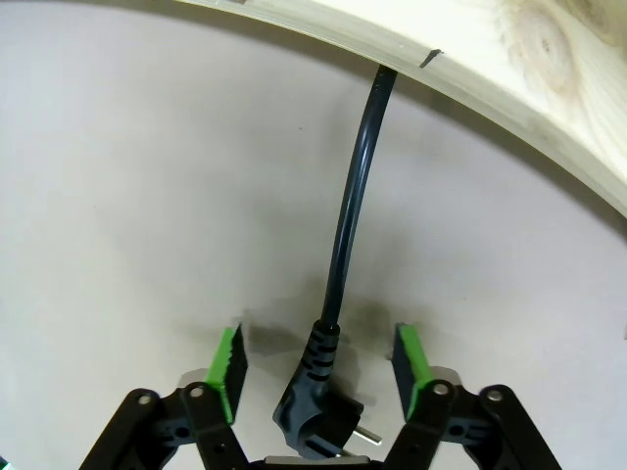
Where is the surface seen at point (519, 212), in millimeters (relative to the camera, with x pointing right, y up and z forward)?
(94, 14, 143)

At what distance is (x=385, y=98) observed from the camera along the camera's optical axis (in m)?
0.110

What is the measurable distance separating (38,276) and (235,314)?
0.410 feet

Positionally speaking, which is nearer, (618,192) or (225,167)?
(618,192)

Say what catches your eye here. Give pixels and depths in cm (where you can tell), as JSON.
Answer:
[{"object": "plug", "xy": [319, 422], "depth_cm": 13.5}, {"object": "cable", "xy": [343, 215]}]

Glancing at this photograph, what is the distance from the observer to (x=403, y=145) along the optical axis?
0.460 feet

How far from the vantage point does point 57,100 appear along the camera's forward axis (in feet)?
0.465

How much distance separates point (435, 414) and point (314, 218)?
3.59 inches

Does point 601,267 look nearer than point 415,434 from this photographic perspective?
No

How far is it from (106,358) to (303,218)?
13.6cm

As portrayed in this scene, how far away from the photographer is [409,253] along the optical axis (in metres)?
0.149

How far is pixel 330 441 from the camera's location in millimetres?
132

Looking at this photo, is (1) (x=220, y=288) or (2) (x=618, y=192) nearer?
(2) (x=618, y=192)

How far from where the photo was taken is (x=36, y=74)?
0.455 ft

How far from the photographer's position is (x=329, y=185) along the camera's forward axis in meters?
0.145

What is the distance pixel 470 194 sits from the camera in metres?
0.143

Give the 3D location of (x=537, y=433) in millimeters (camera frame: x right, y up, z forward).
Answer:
(60, -50, 71)

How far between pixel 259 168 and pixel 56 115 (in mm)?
119
